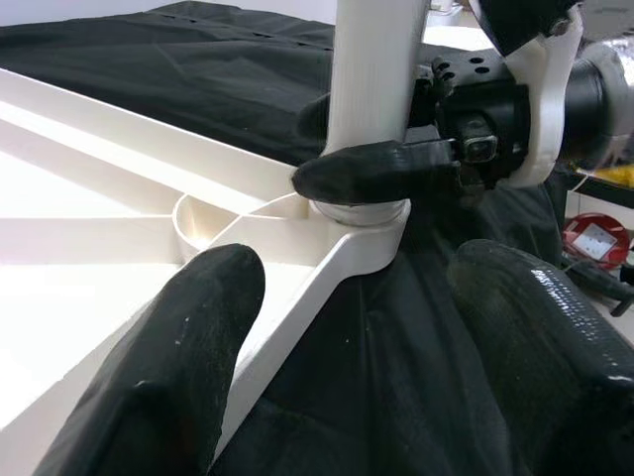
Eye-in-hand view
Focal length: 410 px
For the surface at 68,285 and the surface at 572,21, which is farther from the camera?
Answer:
surface at 68,285
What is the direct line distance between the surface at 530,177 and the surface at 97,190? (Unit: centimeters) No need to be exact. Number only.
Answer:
24
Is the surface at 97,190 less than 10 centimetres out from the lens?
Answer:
No.
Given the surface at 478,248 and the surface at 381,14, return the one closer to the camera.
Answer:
surface at 478,248
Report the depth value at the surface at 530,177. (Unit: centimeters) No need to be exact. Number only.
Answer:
18
